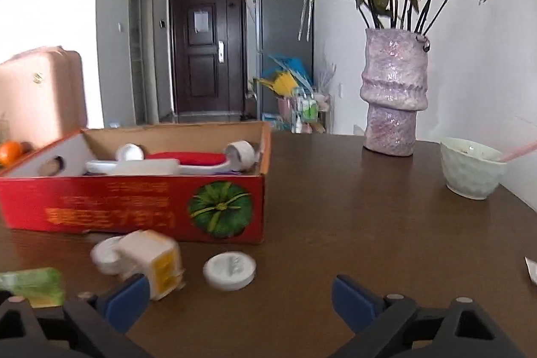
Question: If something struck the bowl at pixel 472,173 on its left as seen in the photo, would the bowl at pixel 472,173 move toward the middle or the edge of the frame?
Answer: The edge

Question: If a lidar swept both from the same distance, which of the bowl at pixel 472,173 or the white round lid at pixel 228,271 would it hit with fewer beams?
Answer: The white round lid

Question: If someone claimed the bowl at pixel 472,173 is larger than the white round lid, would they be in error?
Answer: No

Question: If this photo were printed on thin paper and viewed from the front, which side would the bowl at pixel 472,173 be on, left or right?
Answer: Right

